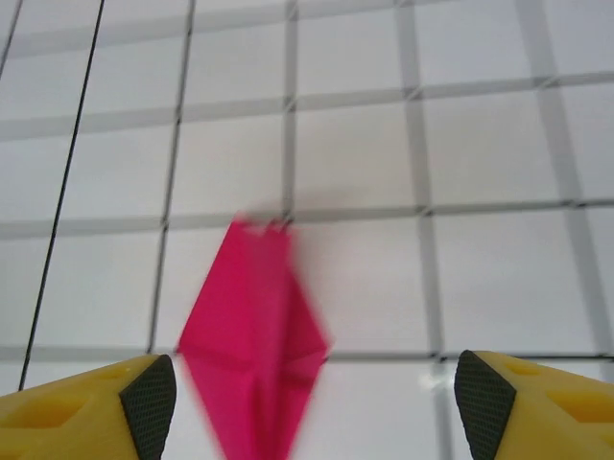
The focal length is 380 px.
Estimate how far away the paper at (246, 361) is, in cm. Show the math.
Physical size ≈ 13.5 cm
Opposite edges: (218, 438), (291, 244)
Size in the image = √((291 − 218)² + (438 − 244)²) = 207 px
Depth = focal length × physical size ÷ size in the image = 380 × 13.5 ÷ 207 = 24.8 cm
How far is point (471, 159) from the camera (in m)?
0.279
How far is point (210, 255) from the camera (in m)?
0.287
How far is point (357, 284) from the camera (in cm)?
26.5
